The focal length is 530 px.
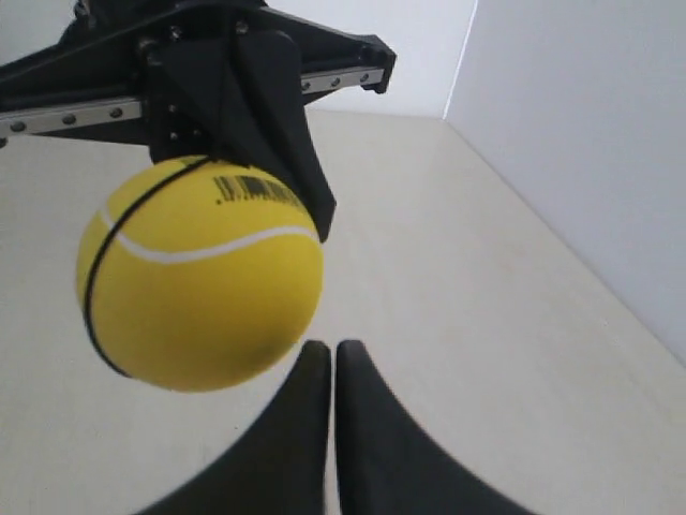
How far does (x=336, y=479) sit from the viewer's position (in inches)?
3.98

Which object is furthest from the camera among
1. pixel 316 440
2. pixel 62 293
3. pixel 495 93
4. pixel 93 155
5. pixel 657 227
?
pixel 495 93

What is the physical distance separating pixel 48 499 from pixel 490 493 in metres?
0.290

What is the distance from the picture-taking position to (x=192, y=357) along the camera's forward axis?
0.115m

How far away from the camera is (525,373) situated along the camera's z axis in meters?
0.405

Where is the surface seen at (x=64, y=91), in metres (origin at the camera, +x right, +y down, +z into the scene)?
(-0.090, -0.047, 0.173)

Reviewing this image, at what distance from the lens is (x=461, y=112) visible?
2.766 ft

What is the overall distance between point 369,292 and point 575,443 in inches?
7.56

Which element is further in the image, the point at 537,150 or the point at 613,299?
the point at 537,150

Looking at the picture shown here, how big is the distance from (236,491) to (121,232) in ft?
0.211

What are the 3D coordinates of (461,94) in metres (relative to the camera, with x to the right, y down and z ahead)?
(0.191, -0.223, 0.844)

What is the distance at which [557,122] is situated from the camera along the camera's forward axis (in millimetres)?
616

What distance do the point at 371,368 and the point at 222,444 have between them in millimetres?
248

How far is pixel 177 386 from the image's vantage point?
0.120 meters

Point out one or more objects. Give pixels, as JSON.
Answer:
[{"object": "ball", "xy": [198, 279]}]

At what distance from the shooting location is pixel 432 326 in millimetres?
437

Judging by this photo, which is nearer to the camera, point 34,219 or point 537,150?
point 34,219

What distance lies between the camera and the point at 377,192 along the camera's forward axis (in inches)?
25.20
